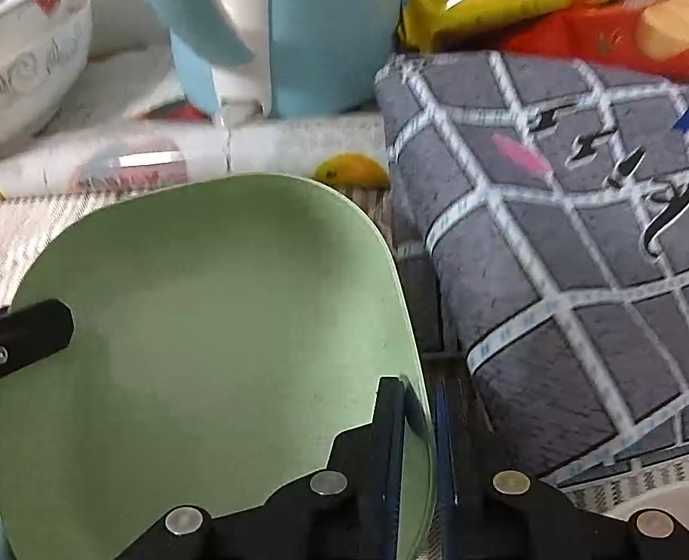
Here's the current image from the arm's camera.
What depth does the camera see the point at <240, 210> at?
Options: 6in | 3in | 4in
6in
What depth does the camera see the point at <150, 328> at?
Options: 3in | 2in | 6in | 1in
6in
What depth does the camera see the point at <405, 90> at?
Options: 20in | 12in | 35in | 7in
7in
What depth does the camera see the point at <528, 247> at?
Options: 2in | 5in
5in
